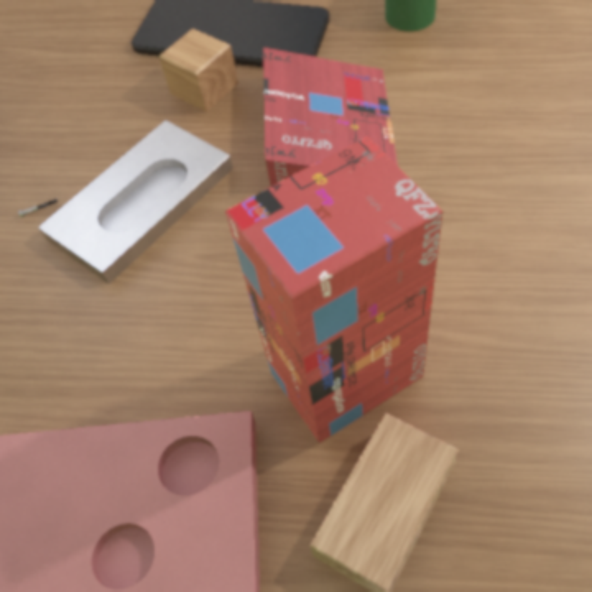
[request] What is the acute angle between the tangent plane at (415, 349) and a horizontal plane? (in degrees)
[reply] 90 degrees
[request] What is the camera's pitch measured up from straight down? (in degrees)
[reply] 34 degrees
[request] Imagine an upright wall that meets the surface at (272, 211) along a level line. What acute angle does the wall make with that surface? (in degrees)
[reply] 90 degrees
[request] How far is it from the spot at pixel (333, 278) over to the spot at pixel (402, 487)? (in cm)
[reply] 12 cm
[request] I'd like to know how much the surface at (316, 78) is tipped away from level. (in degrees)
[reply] 19 degrees
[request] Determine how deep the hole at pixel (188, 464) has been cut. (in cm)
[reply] 1 cm
